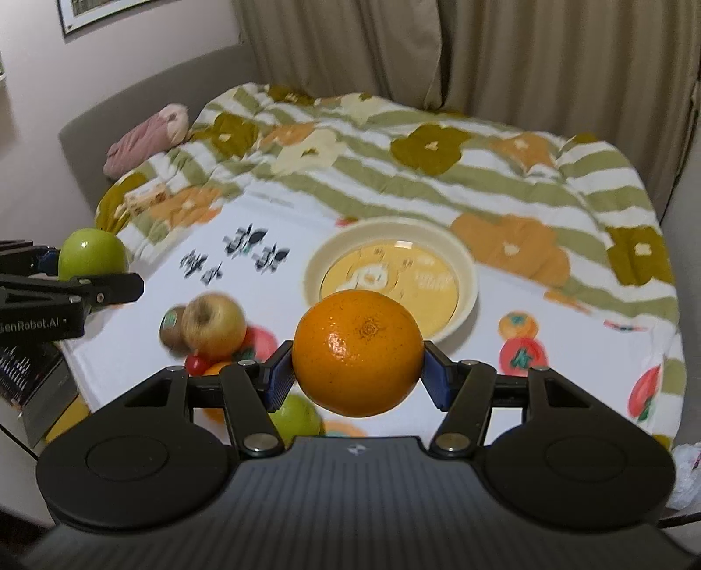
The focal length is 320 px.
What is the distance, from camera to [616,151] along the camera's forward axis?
2.412 ft

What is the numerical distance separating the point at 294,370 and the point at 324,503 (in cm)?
8.4

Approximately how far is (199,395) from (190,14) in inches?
73.21

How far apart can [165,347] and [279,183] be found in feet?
2.318

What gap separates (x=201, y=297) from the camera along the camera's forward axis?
12.87 inches

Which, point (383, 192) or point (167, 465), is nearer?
point (167, 465)

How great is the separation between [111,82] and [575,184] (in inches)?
72.34

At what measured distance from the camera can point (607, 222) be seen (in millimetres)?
693

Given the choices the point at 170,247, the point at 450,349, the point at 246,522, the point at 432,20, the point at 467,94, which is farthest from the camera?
the point at 467,94

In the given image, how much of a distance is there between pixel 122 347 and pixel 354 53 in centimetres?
141.4

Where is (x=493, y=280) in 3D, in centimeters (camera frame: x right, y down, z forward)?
(17.4, 1.4, 38.5)

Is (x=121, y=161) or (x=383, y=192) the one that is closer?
(x=383, y=192)

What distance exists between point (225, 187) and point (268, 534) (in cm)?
109.7

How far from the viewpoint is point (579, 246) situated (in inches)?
23.88

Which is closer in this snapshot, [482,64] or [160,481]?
[160,481]

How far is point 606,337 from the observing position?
29.8 cm

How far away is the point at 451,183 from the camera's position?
841 millimetres

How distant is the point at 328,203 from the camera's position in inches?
34.40

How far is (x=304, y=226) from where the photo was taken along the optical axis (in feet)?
1.634

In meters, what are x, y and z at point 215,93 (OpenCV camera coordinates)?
(-0.679, -0.860, 1.330)

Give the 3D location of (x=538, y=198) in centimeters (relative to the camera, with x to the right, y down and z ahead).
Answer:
(46.3, -17.9, 71.6)

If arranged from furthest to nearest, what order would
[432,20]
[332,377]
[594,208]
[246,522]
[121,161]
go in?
1. [121,161]
2. [432,20]
3. [594,208]
4. [332,377]
5. [246,522]

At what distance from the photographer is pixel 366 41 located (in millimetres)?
1173
